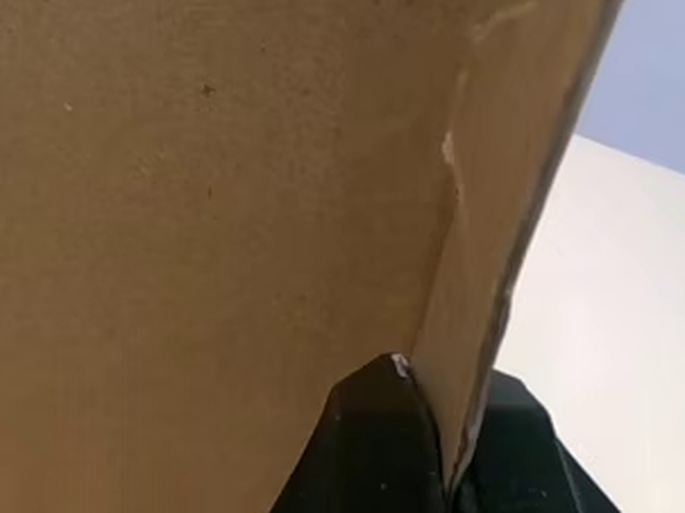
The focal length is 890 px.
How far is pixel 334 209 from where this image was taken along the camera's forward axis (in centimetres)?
10.6

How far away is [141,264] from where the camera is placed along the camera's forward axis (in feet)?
0.40

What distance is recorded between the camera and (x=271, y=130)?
105mm

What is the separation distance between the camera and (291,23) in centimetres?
9.8

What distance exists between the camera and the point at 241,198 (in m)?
0.11

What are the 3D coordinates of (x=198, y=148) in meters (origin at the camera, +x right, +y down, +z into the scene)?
(-0.018, -0.013, 0.110)

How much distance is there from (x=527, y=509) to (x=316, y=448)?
18mm

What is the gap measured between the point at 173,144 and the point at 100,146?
1.1 centimetres

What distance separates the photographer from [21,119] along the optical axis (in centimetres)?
11.8

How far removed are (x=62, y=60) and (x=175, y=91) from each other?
0.053 ft

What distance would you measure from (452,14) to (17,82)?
0.06 m

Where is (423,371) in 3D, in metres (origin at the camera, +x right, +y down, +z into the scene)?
(0.007, 0.011, 0.083)

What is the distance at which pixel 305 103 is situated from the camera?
102 mm

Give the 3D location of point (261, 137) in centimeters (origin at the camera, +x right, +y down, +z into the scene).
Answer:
(-1.0, -1.4, 10.6)

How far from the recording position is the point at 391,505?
0.07m

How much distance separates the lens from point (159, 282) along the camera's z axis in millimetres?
121

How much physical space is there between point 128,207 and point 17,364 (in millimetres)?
40
